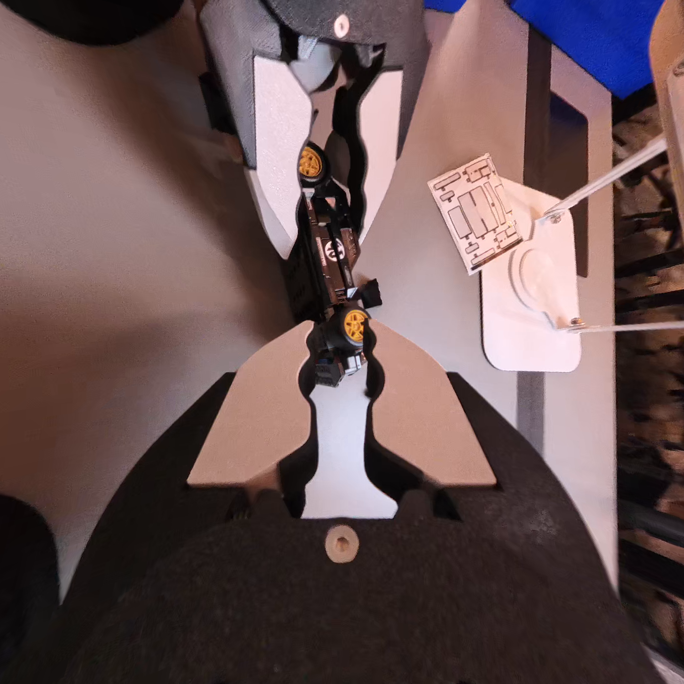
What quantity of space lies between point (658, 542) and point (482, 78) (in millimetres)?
2494

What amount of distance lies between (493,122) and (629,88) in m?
0.32

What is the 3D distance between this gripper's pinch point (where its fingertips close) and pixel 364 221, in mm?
81

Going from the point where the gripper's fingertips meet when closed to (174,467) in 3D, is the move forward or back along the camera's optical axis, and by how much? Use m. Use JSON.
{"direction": "back", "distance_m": 0.079}

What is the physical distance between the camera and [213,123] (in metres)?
0.14

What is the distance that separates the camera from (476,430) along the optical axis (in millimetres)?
75

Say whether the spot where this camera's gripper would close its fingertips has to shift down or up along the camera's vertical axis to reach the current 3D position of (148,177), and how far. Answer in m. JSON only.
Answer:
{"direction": "up", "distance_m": 0.106}

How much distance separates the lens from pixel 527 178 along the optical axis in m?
0.36

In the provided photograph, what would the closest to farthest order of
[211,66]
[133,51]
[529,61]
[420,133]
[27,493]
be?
[211,66] < [27,493] < [133,51] < [420,133] < [529,61]

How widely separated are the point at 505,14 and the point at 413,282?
0.41m

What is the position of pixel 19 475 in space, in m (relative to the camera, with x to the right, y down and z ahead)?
(-0.181, 0.075, 0.161)

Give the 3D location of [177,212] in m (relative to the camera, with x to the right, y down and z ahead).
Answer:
(-0.118, -0.092, 0.205)

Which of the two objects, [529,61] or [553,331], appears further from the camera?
[529,61]

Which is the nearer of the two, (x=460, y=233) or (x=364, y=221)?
(x=364, y=221)

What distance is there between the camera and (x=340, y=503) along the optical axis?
0.765 feet

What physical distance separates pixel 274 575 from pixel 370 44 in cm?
18.8

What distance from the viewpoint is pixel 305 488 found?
216mm

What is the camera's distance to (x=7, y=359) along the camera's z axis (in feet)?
0.54

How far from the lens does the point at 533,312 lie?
0.34 meters

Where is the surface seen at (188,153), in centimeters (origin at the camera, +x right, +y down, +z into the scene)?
(-11.3, -13.9, 21.1)

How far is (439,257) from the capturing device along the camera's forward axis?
296 mm

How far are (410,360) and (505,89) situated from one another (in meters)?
0.45

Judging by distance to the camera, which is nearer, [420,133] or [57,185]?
[57,185]

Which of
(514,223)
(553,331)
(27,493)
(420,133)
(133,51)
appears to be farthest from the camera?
(553,331)

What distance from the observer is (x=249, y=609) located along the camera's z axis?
42 mm

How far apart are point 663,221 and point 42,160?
2686 millimetres

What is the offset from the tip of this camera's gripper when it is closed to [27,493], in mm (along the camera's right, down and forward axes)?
(-177, 93, 17)
